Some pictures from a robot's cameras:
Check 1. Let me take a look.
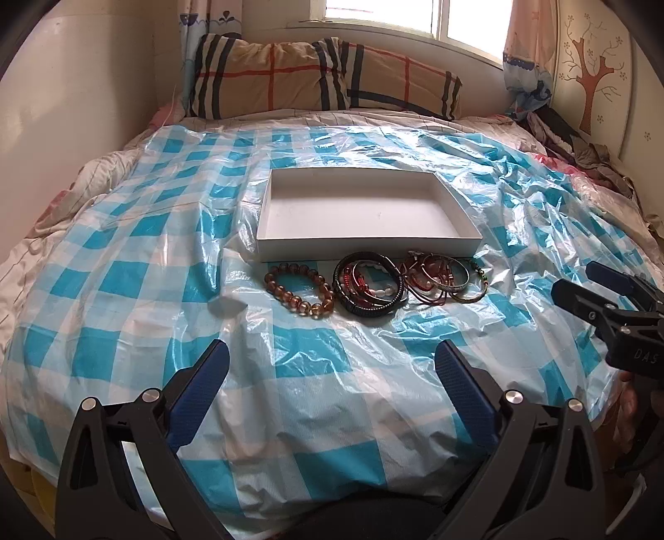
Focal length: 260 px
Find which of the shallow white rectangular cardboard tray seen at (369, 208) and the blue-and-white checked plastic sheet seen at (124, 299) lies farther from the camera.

the shallow white rectangular cardboard tray

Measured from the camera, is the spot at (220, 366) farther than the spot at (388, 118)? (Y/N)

N

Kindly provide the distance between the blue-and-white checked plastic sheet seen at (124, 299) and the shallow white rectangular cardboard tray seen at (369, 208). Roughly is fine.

36 centimeters

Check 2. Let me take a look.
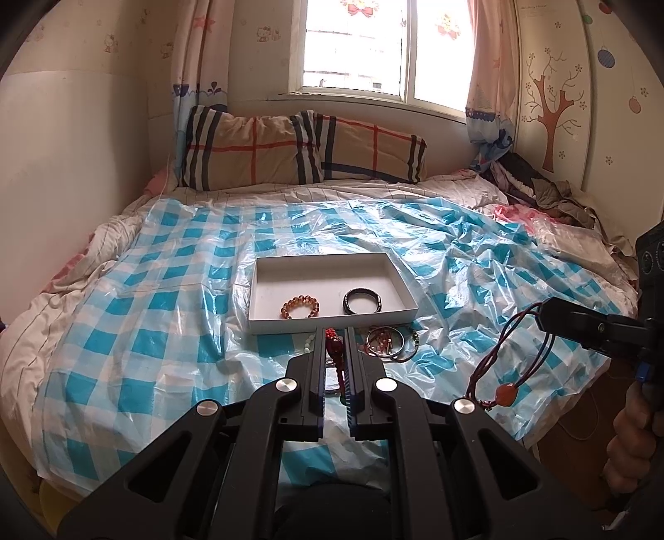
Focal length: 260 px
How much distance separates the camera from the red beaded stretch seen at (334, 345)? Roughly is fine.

12 centimeters

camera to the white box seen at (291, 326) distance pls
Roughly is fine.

40 centimeters

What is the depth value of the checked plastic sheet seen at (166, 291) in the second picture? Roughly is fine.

44 centimeters

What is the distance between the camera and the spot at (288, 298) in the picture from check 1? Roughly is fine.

25 centimeters

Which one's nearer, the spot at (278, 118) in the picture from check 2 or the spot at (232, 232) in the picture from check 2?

the spot at (232, 232) in the picture from check 2

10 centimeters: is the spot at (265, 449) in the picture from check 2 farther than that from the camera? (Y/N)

N

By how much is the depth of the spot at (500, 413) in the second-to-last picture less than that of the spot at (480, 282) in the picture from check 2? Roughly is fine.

47 centimeters

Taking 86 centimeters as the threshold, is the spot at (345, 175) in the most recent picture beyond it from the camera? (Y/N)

Y

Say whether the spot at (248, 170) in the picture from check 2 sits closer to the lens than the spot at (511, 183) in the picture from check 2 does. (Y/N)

Y

